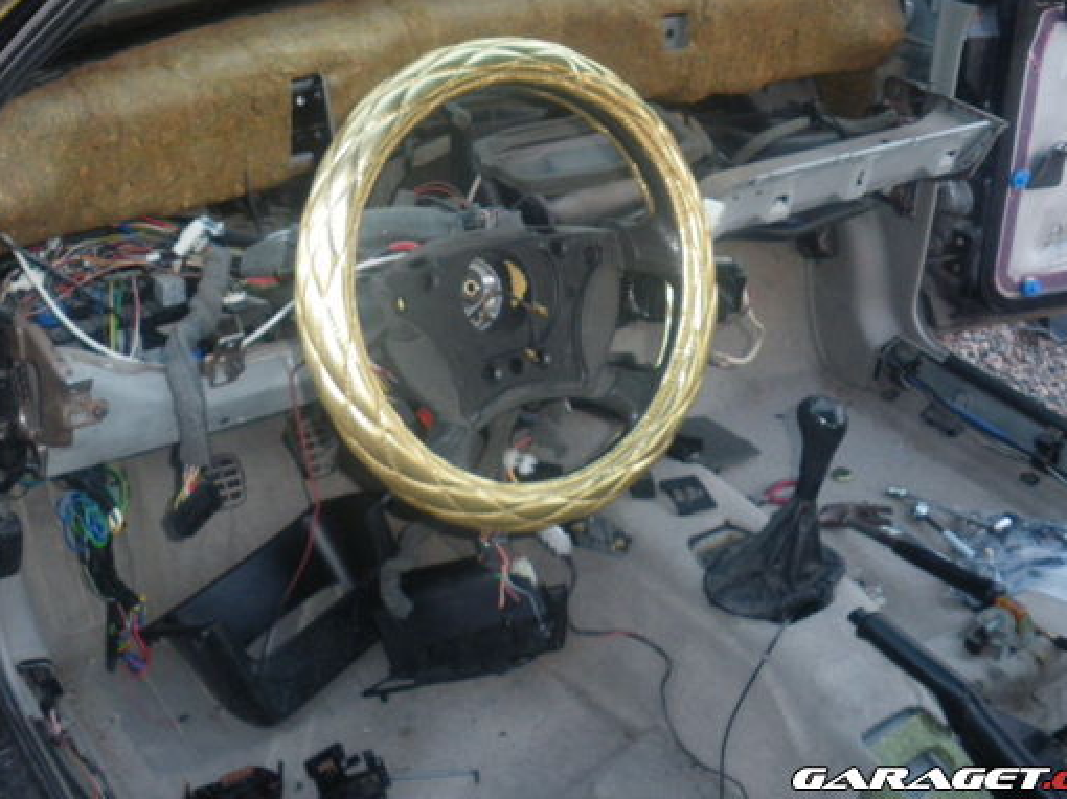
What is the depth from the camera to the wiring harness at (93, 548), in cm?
134.5
